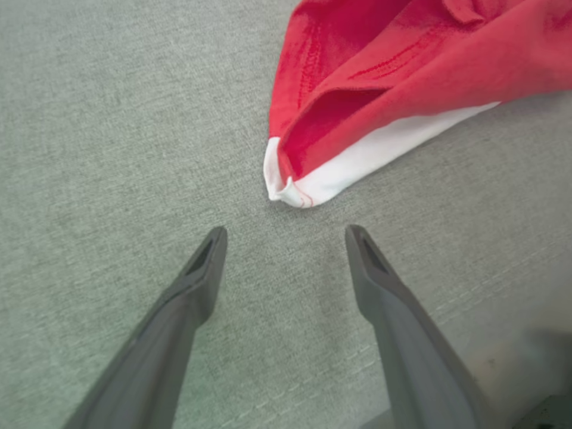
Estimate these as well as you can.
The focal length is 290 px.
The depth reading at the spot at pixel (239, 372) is 10cm.
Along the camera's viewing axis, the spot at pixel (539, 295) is 13cm out.
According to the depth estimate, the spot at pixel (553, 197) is 14cm from the camera.
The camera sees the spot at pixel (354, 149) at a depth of 13cm.
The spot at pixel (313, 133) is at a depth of 13cm.
